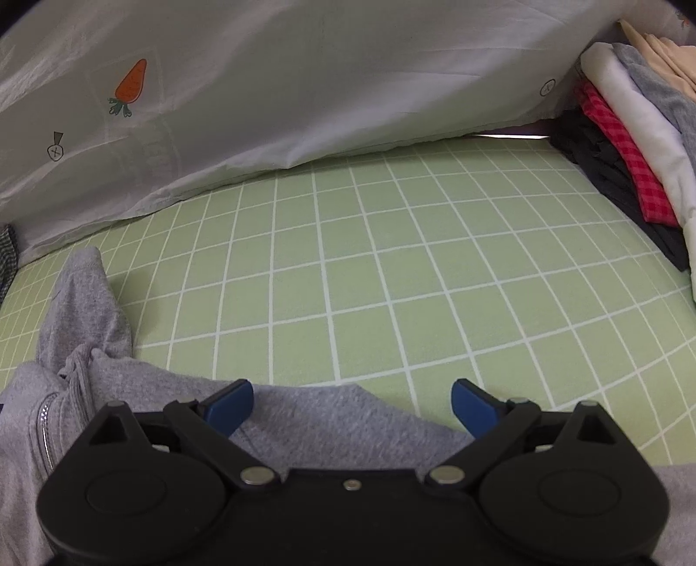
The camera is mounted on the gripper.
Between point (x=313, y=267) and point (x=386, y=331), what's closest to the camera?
point (x=386, y=331)
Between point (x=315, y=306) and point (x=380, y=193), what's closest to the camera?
point (x=315, y=306)
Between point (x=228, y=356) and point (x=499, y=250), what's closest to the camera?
point (x=228, y=356)
